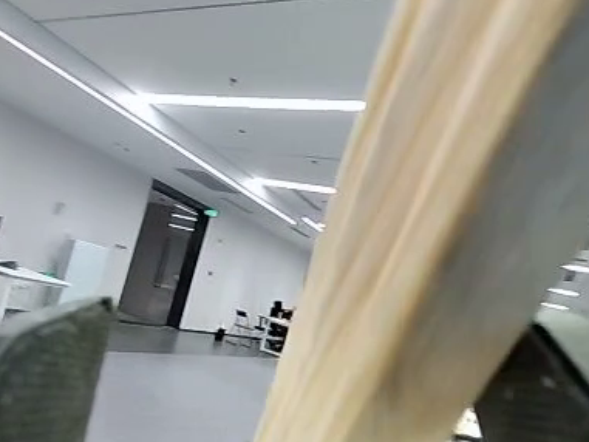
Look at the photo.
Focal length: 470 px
Q1. What is the depth value of pixel [490, 104] in millimetres? Number only.
A1. 74

Q2. Pixel [356, 354] — depth in millimetres? Number only.
A2. 74

Q3. Report the point-to-point distance between pixel [51, 371] and pixel [469, 142]. I need it in millimetres. Number only.
A3. 71

